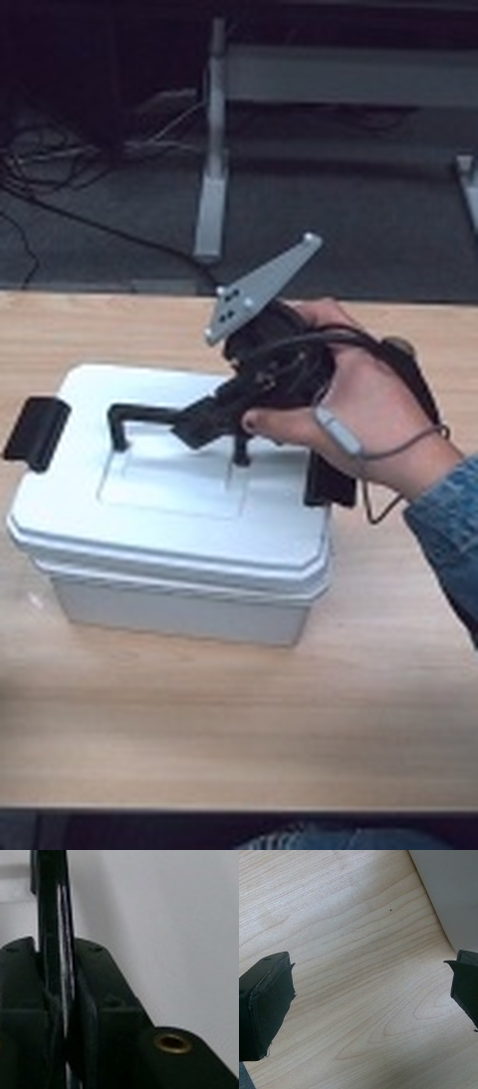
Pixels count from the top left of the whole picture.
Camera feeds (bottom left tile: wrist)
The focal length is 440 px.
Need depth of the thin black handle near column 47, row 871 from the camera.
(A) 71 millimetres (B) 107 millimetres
B
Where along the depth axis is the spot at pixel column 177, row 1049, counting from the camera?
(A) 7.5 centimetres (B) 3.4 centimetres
A
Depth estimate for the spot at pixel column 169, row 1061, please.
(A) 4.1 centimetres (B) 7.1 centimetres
B
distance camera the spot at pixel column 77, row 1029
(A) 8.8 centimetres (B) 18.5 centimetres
A
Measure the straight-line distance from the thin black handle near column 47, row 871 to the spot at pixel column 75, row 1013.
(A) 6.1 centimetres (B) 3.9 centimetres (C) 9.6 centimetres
B
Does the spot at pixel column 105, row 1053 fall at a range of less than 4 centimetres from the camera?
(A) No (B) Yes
A
